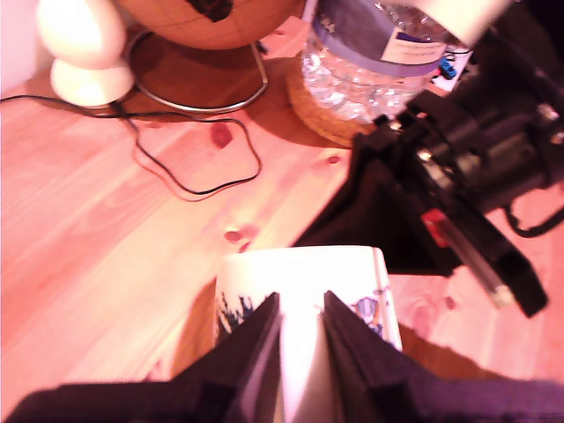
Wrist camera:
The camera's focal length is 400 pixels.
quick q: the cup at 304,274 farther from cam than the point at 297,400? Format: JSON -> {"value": true}
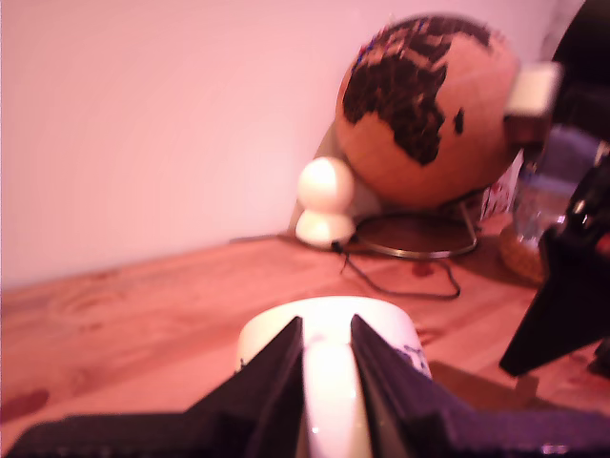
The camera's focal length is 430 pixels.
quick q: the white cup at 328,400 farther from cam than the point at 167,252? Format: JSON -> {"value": false}
